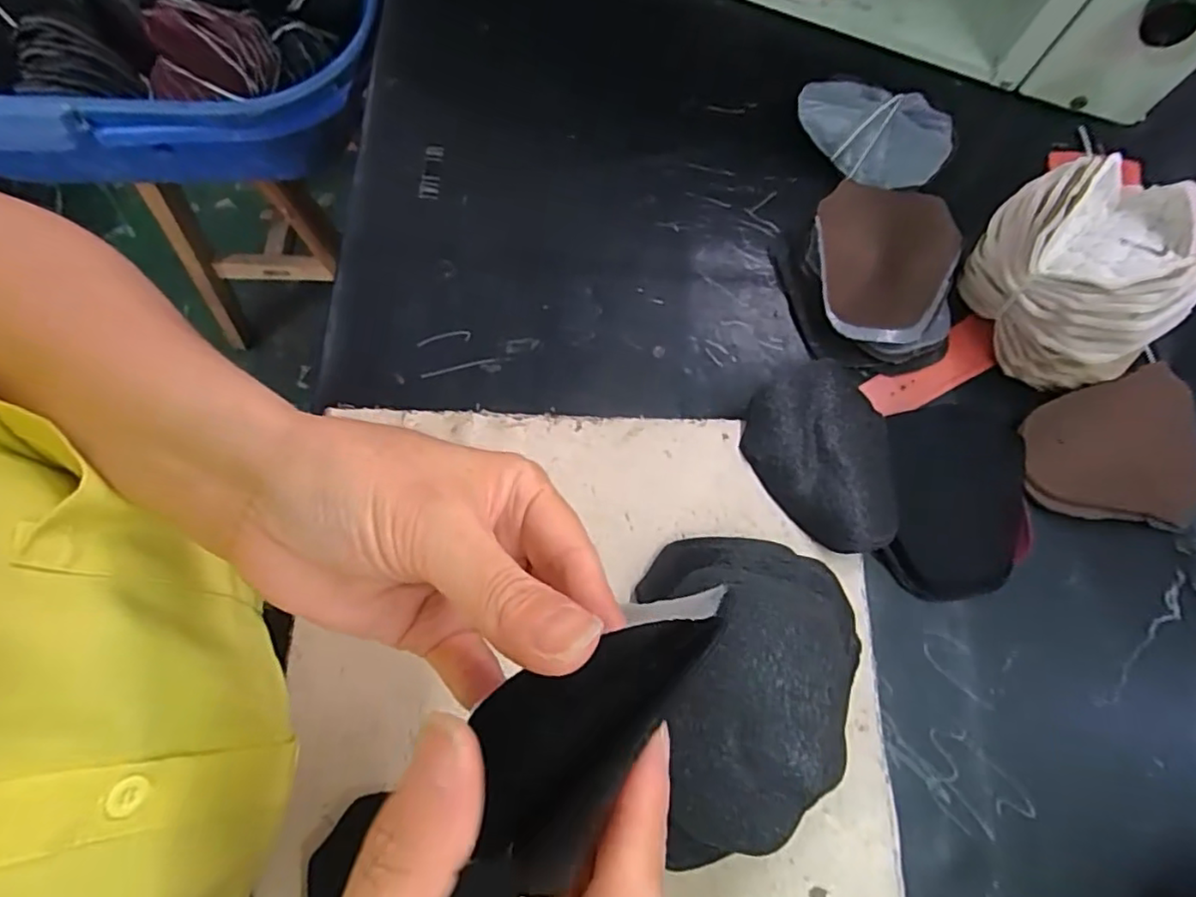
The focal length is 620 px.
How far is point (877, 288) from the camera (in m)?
0.379
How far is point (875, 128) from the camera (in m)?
0.406
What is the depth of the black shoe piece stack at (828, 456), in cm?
34.4
